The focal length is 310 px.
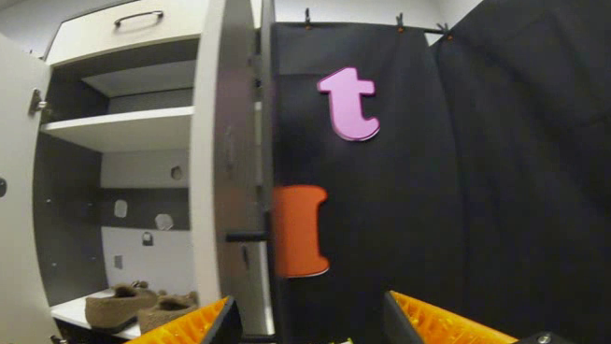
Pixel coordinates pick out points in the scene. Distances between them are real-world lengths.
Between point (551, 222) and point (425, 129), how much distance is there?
0.518 metres

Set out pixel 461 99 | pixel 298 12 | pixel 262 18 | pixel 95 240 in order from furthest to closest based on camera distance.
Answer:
pixel 298 12, pixel 461 99, pixel 95 240, pixel 262 18

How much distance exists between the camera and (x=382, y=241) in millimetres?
828

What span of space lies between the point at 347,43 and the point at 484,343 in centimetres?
108.7

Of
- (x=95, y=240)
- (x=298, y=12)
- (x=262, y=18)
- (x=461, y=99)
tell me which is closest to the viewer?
(x=262, y=18)

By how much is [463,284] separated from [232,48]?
94.6cm

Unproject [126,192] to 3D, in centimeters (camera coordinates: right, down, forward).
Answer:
(-50.4, 7.1, 73.0)

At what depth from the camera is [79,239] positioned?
57.4 cm

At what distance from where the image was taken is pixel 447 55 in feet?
3.084

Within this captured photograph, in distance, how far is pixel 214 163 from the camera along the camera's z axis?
7.46 inches

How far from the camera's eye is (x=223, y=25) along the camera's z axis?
0.206 meters

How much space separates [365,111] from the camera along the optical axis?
3.010 feet

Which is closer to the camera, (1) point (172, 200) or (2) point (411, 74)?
(1) point (172, 200)

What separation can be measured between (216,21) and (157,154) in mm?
656

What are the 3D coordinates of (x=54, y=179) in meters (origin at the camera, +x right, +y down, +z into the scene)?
(-0.570, 0.029, 0.496)

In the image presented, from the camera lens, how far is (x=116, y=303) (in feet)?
1.327

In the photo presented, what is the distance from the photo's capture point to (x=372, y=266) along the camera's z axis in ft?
2.669

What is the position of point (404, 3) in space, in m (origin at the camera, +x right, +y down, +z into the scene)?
(0.620, -1.177, 1.492)

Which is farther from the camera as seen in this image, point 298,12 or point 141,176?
point 298,12

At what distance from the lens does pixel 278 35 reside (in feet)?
3.271

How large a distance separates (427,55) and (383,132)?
1.324ft

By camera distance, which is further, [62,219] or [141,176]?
[141,176]

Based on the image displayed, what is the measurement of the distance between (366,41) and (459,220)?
0.774m
